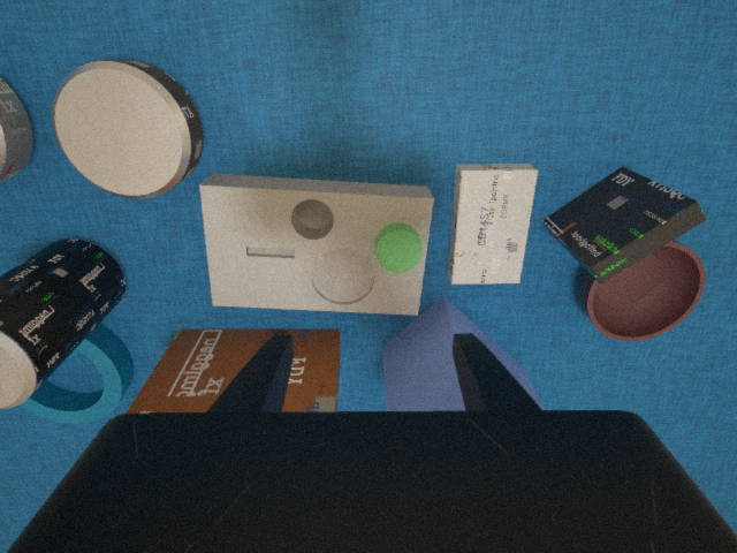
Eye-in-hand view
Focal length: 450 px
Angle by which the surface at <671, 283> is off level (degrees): 48
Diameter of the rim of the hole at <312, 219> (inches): 1.2
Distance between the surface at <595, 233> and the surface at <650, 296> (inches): 4.9
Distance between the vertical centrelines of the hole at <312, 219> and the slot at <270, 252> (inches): 1.6
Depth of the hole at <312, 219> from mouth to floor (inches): 0.9
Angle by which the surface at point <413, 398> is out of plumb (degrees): 0
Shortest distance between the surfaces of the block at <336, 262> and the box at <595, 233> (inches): 3.6
